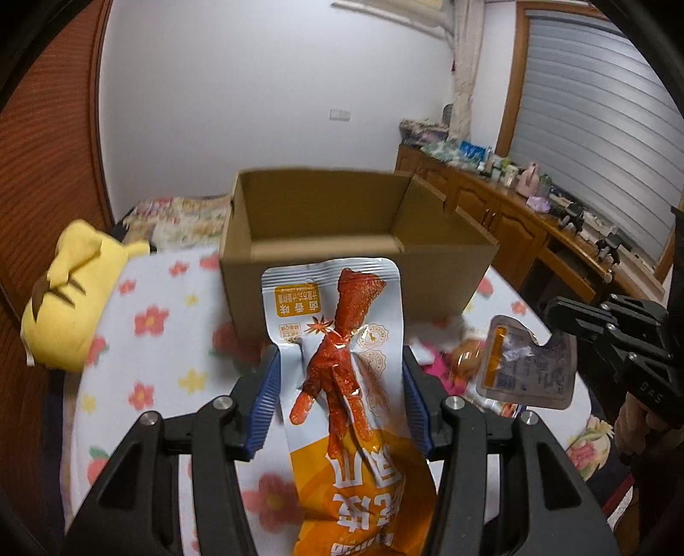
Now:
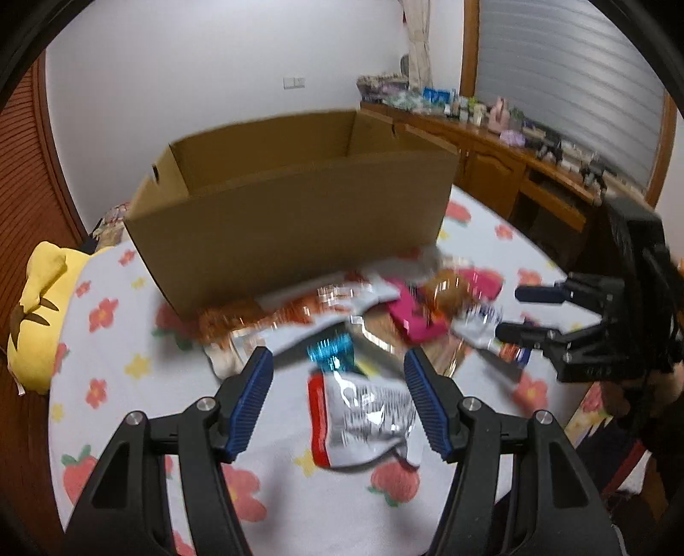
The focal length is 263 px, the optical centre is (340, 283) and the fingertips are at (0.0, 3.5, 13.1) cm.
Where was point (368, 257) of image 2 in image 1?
[410, 320]
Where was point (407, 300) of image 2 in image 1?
[438, 365]
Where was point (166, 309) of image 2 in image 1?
[224, 332]
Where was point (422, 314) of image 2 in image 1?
[448, 377]
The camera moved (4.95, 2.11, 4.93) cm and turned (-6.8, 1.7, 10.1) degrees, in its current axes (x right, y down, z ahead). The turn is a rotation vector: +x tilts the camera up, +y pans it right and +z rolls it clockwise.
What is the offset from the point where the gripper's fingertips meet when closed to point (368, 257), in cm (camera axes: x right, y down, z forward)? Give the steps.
In image 1: (410, 320)
Lens distortion: small
Corrected for the turn = (410, 320) rotated by (6.8, -1.7, -10.1) degrees = (404, 277)
Disparity in x = 404 - 368 = 36 px
Pixels from centre = 404 - 340 = 64 px
Depth = (focal length · move right - pixels from centre · move ahead) / disparity = (263 · 4.95 - 64 · 4.93) / 36 = (1301.85 - 315.52) / 36 = 986.33 / 36 = 27.4 cm
Right of the camera = (x - centre x) · depth / focal length = (368 - 340) · 27.4 / 263 = 2.9 cm
Down from the camera = (y - centre y) · depth / focal length = (257 - 283) · 27.4 / 263 = -2.7 cm
Offset = (right, down, depth) - fingertips = (2.9, -2.7, 27.4) - (0.0, 3.5, 13.1) = (2.9, -6.2, 14.3) cm
Between the fingers? no
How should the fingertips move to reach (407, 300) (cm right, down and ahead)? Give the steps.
In image 1: (438, 365)
Lens distortion: too large to triangulate
Depth ≈ 21.2 cm
Right of the camera = (x - centre x) · depth / focal length = (407 - 340) · 21.2 / 263 = 5.4 cm
Down from the camera = (y - centre y) · depth / focal length = (300 - 283) · 21.2 / 263 = 1.4 cm
Offset = (right, down, depth) - fingertips = (5.4, 1.4, 21.2) - (0.0, 3.5, 13.1) = (5.4, -2.1, 8.1) cm
Between the fingers? no
